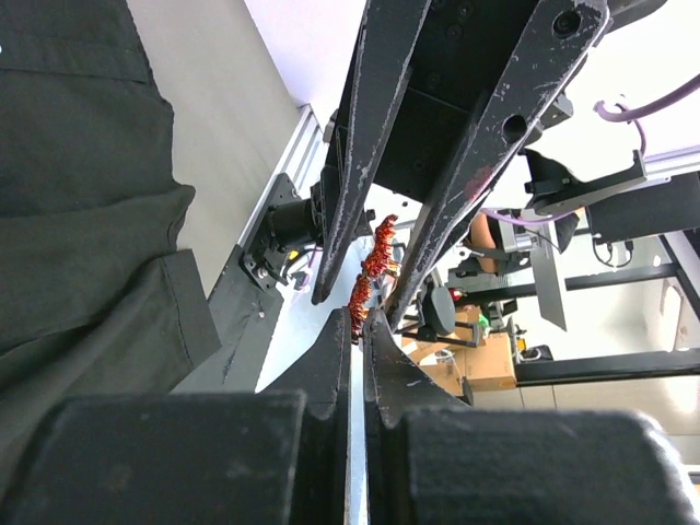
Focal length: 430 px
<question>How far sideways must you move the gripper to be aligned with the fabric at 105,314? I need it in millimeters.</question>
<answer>Probably 199 millimeters to the left.</answer>
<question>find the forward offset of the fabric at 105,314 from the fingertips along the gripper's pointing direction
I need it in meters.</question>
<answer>It's 0.101 meters.</answer>
